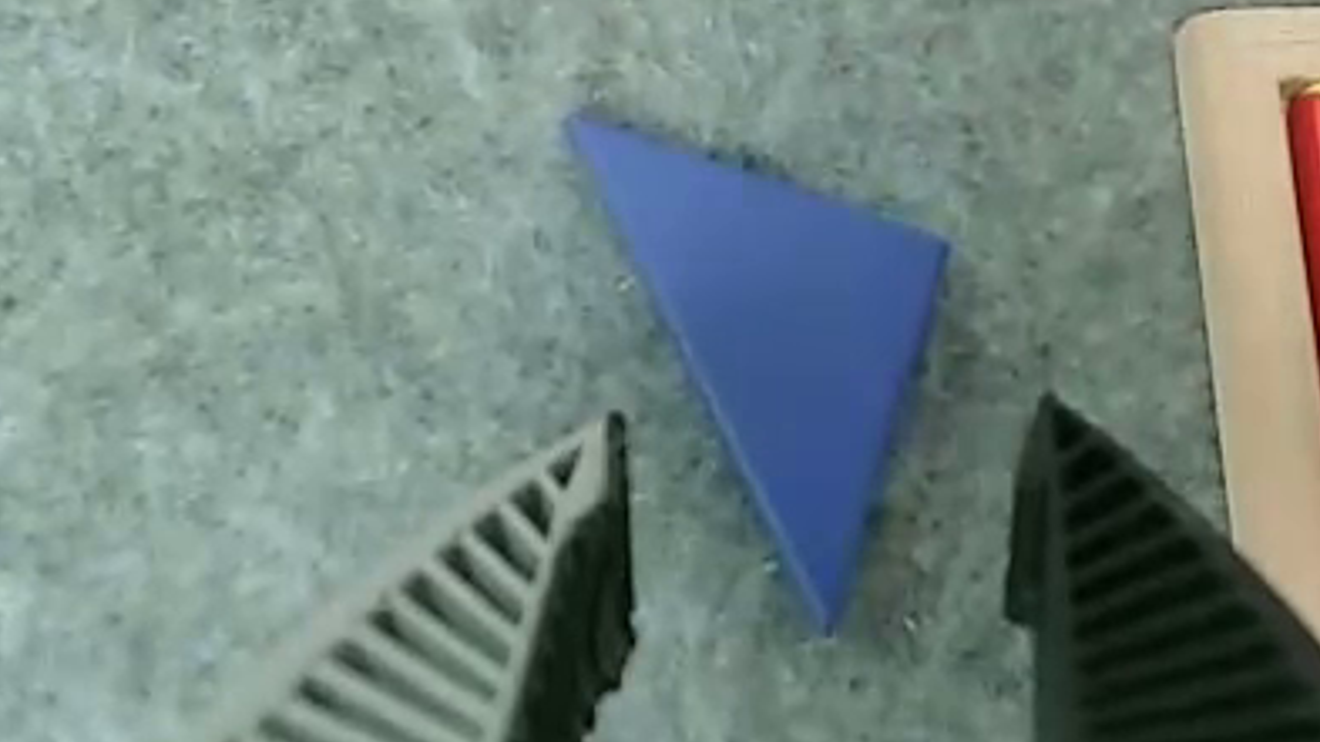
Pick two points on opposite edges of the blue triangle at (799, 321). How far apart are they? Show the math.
Actual span: about 3.4 cm
Opposite edges: (694, 375), (948, 245)
Span in pixels = sqrt((948 - 694)^2 + (375 - 245)^2) = 285 px
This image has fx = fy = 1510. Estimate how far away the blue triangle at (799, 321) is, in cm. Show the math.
Depth = focal length * actual span / span in pixels = 1510 * 3.4 / 285 = 18.0 cm
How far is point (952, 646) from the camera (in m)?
0.180
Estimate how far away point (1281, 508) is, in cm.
18.2
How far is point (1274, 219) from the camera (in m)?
0.189
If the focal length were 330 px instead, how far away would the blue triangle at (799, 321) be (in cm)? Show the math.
Depth = focal length * actual span / span in pixels = 330 * 3.4 / 285 = 3.9 cm
